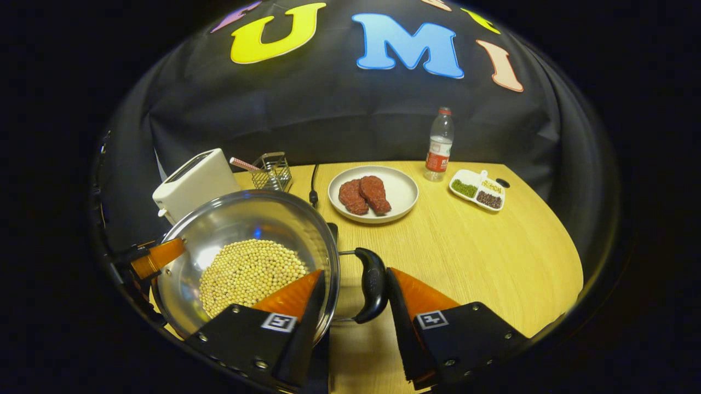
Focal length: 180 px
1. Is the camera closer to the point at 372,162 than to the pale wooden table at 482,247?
no
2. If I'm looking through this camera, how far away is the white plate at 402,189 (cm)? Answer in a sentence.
The distance between the lens and the white plate at 402,189 is 41.2 cm.
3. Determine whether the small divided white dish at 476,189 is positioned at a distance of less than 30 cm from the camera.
no
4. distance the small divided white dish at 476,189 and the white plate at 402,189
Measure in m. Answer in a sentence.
The real-world distance between the small divided white dish at 476,189 and the white plate at 402,189 is approximately 0.212 m.
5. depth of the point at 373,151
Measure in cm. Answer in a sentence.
The z-distance from the camera to the point at 373,151 is 52.8 cm.
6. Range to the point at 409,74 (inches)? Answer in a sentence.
The camera is separated from the point at 409,74 by 14.0 in.
